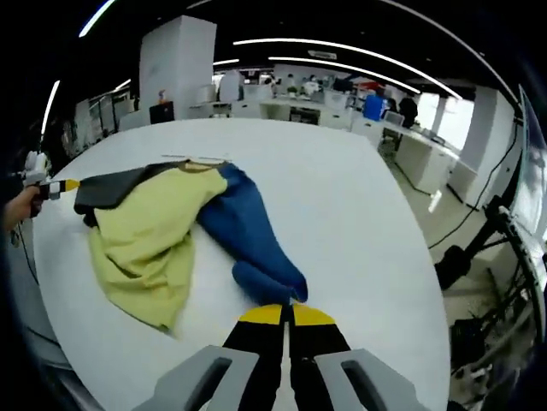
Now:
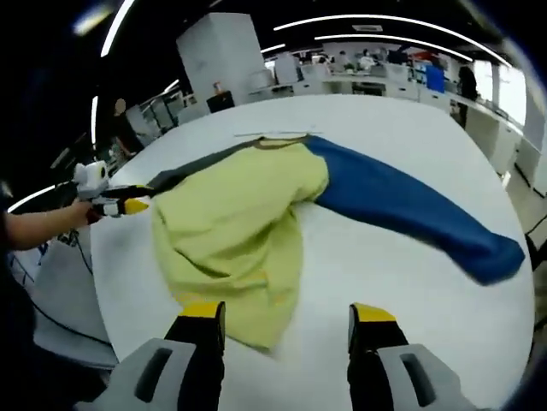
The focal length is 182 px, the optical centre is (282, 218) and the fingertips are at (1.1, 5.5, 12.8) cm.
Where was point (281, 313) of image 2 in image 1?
[176, 302]
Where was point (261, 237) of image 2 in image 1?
[166, 250]
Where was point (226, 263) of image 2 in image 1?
[140, 267]
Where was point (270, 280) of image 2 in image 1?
[169, 280]
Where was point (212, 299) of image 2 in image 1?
[129, 294]
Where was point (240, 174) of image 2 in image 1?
[162, 193]
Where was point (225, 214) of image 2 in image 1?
[144, 229]
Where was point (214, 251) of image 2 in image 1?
[134, 258]
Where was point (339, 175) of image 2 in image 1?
[229, 204]
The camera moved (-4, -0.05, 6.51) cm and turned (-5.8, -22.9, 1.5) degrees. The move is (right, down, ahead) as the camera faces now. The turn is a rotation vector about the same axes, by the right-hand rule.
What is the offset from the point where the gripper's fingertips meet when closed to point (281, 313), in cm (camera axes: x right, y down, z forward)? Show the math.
Same point in image 1: (176, 302)
Lens distortion: too large to triangulate
Depth ≈ 13.4 cm
Right of the camera ≈ -0.1 cm
Down from the camera ≈ 7.6 cm
Offset = (right, down, depth) - fingertips = (-0.1, 7.6, 13.4) - (1.1, 5.5, 12.8) = (-1.2, 2.1, 0.6) cm
Between the fingers? no
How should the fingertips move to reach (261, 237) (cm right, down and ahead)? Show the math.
Same point in image 1: (166, 250)
Lens distortion: too large to triangulate
Depth ≈ 19.0 cm
Right of the camera = (x - centre x) * depth / focal length = (261 - 282) * 19.0 / 182 = -2.2 cm
Down from the camera = (y - centre y) * depth / focal length = (237 - 218) * 19.0 / 182 = 2.0 cm
Offset = (right, down, depth) - fingertips = (-2.2, 2.0, 19.0) - (1.1, 5.5, 12.8) = (-3.3, -3.5, 6.2) cm
Between the fingers? no
